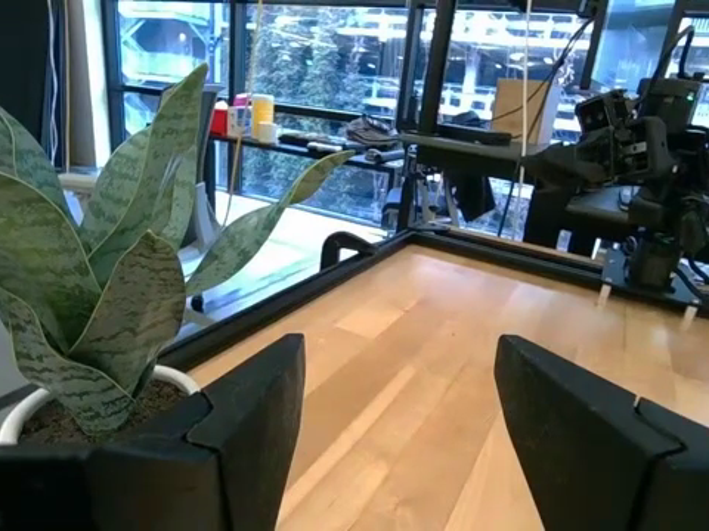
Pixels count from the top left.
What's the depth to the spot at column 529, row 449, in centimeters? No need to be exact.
9 cm from the camera.

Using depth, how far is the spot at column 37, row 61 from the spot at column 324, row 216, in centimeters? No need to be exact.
211 cm or so.

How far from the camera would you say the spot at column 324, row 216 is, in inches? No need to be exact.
Around 147 in.

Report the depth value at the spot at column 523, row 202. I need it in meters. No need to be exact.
Somewhere near 1.01 m.

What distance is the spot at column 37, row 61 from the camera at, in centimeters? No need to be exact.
Estimated at 301 cm.

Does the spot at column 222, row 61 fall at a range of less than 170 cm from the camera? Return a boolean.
False

